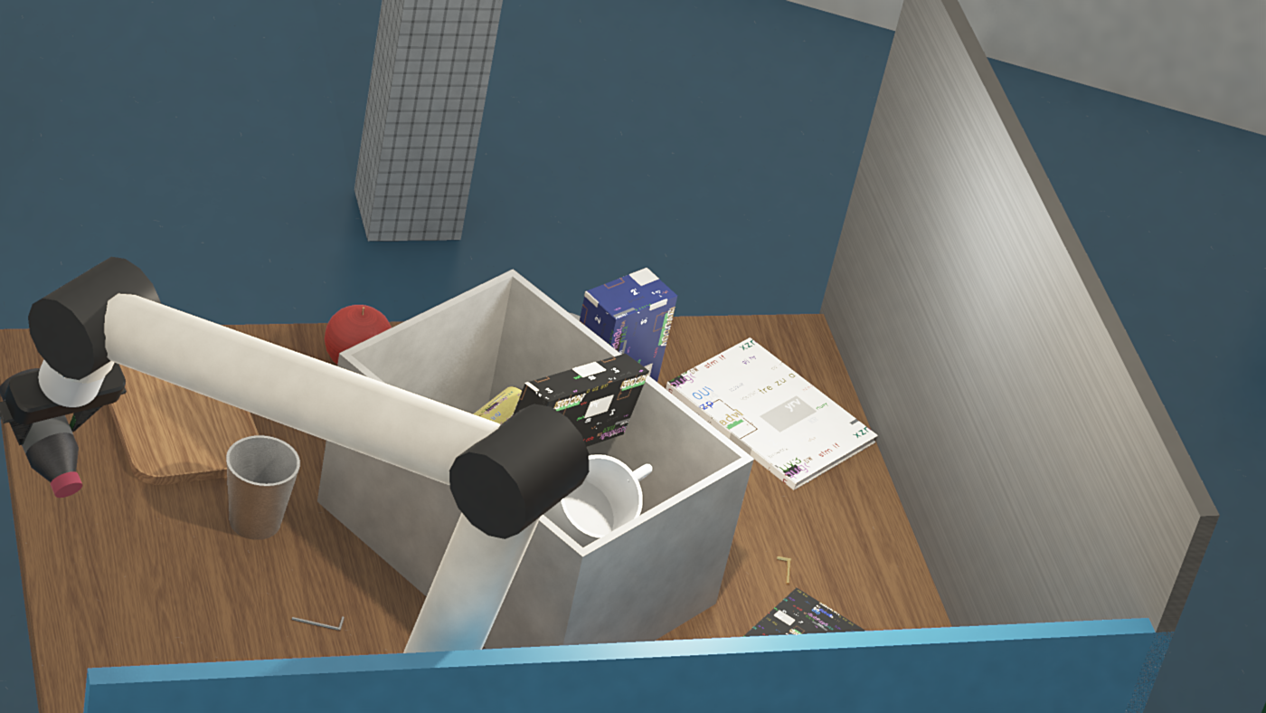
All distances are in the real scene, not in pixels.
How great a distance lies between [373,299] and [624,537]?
1.731m

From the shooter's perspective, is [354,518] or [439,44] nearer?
[354,518]

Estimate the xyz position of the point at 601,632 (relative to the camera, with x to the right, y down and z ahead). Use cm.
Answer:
(-3.3, 29.4, 352.6)

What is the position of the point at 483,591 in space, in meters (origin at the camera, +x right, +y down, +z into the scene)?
(-0.138, 0.217, 3.058)

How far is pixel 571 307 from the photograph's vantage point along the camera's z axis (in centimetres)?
516.9

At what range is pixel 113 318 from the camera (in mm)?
3167

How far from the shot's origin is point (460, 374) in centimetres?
375.9

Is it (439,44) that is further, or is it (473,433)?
(439,44)

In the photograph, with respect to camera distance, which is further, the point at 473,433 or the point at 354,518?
the point at 354,518

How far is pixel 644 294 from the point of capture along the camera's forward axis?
3822 millimetres

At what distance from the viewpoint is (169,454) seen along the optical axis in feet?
12.207

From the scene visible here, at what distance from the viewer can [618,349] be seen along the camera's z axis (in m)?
3.821

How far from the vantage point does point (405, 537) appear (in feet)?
11.844

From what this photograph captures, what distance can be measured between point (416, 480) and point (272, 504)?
17.0cm

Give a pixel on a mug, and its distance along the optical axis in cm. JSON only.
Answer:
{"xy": [600, 500], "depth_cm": 355.2}

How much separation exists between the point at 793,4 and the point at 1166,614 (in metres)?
2.866

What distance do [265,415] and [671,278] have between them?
2209 millimetres

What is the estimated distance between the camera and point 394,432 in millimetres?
3012

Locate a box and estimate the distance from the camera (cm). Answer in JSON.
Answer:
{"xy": [591, 395], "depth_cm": 354.2}
